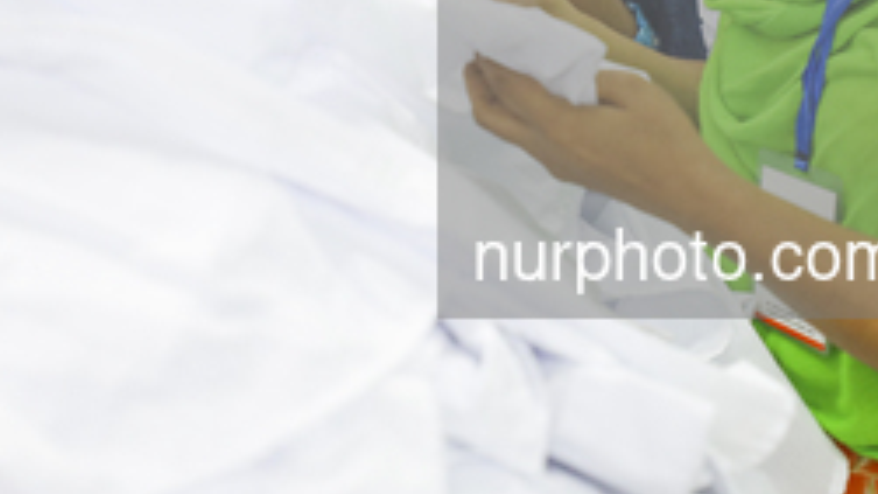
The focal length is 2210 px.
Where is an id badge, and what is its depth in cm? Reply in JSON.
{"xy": [806, 201], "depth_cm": 130.9}
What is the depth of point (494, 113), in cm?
124.8
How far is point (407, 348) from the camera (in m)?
1.056
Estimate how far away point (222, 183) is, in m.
1.065
